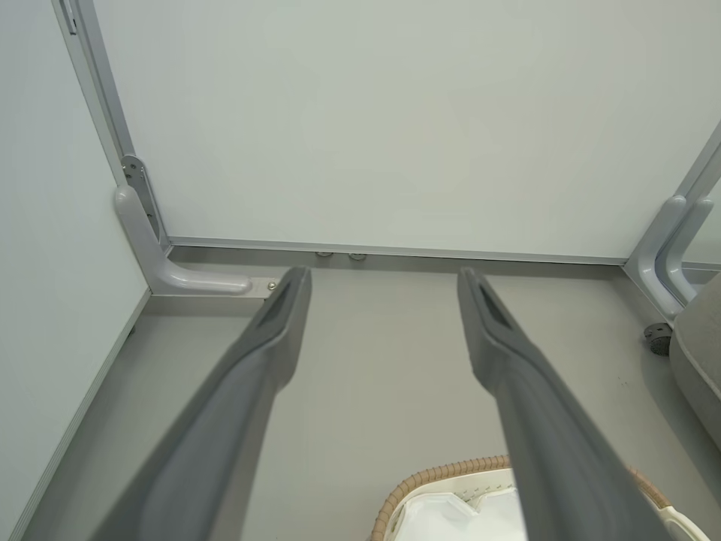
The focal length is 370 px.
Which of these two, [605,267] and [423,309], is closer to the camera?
[423,309]

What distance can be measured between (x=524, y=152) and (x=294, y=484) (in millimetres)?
597

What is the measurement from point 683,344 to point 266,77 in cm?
73.3

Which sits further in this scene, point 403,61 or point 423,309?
point 423,309

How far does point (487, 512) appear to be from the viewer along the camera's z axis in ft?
1.268

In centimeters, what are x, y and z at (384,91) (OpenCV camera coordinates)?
(3.5, -25.9, 51.9)

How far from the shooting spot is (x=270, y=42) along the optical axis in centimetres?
47.6

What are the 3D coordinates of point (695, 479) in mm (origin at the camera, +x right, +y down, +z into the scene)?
(483, 304, 495)

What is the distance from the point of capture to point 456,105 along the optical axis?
1.756 ft

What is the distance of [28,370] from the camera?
1.170 feet

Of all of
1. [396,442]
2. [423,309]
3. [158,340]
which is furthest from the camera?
[423,309]

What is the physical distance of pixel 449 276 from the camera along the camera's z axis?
2.552 ft

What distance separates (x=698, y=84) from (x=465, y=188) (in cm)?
38.5

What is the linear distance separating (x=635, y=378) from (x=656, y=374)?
4.6 cm

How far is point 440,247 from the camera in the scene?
715 mm

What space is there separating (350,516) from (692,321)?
1.851 feet

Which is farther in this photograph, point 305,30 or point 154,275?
point 154,275

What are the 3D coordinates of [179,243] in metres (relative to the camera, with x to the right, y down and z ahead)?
(-0.338, -0.051, 0.695)

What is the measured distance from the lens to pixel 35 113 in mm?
341

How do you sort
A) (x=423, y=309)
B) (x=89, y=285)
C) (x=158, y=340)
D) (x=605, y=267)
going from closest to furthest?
(x=89, y=285) → (x=158, y=340) → (x=423, y=309) → (x=605, y=267)

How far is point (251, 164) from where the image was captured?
59.0cm

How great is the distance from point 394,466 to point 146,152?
0.593 m

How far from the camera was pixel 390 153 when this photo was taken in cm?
58.4
